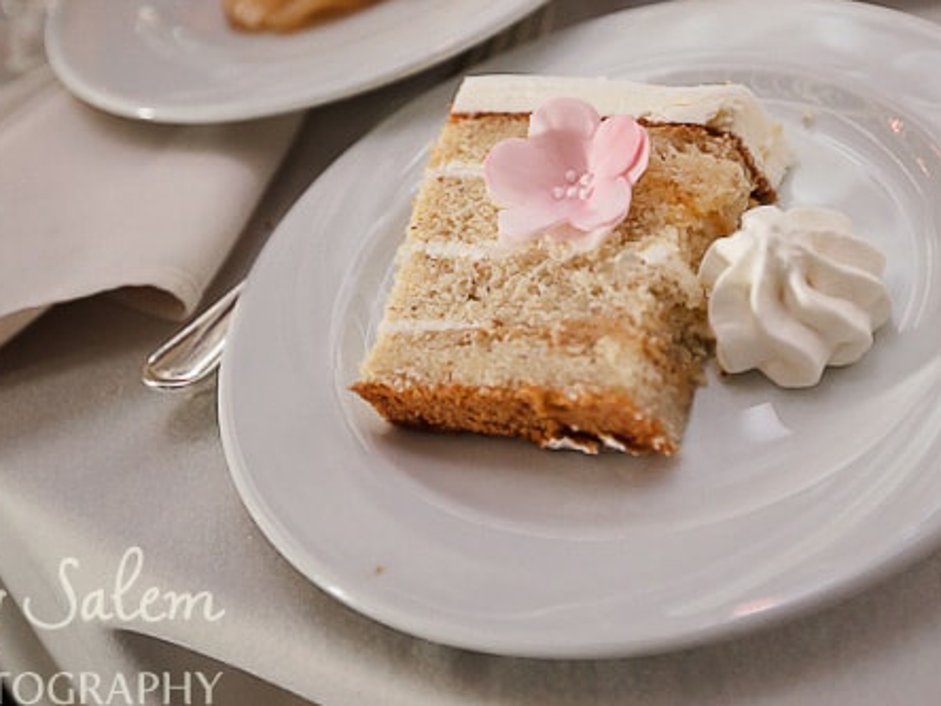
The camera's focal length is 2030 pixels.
- required jaw opening for the slice of layered cake seen at (566,259) (metres): 0.083
- the slice of layered cake seen at (566,259) distance from lens (metres): 0.469
- distance from camera to the white oval plate seen at (747,435) (metres): 0.433
